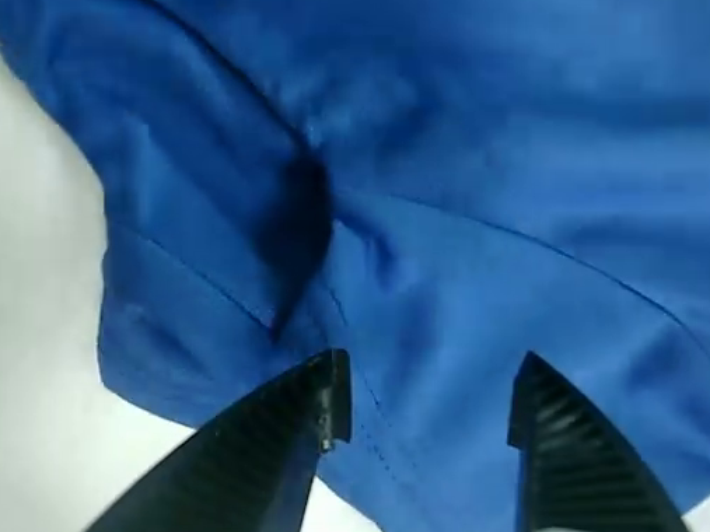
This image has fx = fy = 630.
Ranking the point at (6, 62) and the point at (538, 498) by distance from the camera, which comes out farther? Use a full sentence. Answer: Depth comparison of the point at (6, 62) and the point at (538, 498): the farther is the point at (6, 62).
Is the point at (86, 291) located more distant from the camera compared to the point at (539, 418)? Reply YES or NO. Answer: YES.
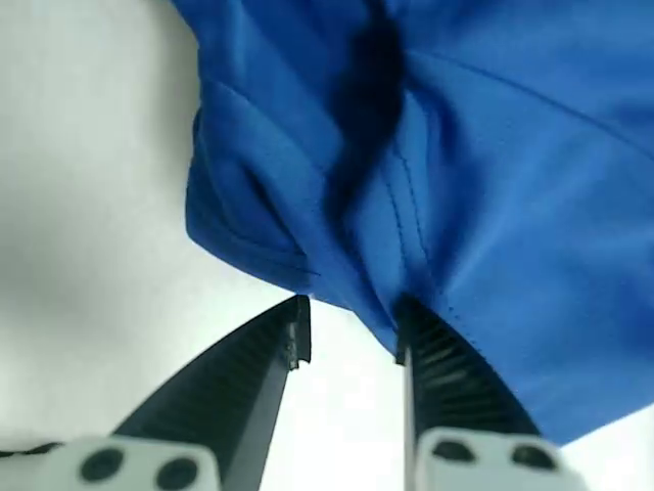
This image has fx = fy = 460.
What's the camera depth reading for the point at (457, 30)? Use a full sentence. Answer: The range from the camera to the point at (457, 30) is 0.110 m.
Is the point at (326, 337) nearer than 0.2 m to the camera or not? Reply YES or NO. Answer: YES.
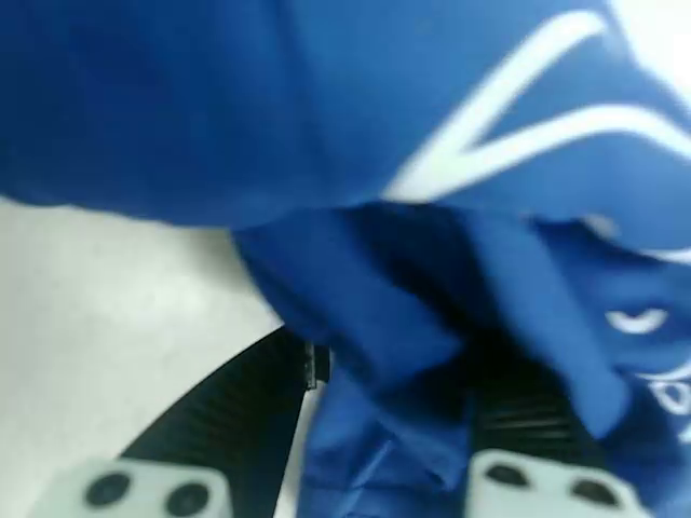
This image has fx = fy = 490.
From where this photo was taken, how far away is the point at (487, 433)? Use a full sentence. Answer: The depth at the point at (487, 433) is 0.086 m.
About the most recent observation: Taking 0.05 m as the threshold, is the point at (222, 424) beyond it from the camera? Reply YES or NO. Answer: YES.
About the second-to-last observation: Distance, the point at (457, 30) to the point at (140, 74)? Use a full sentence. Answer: The distance from the point at (457, 30) to the point at (140, 74) is 0.078 m.
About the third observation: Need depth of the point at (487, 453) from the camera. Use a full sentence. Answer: Measured from the camera, the point at (487, 453) is 0.080 m away.
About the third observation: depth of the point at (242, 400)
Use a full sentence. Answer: The point at (242, 400) sits 0.097 m from the camera.
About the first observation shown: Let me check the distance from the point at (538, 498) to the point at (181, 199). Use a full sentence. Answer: Taking depth into account, the point at (538, 498) and the point at (181, 199) are 0.094 m apart.
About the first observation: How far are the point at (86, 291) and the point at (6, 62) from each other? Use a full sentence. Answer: In the real scene, the point at (86, 291) and the point at (6, 62) are separated by 0.051 m, point to point.
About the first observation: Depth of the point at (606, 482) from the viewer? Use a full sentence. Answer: The z-distance from the camera to the point at (606, 482) is 0.088 m.
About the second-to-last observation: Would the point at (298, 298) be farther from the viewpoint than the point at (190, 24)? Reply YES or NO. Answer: YES.
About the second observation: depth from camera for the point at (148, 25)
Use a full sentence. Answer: Judging by eye, the point at (148, 25) is 0.111 m from the camera.
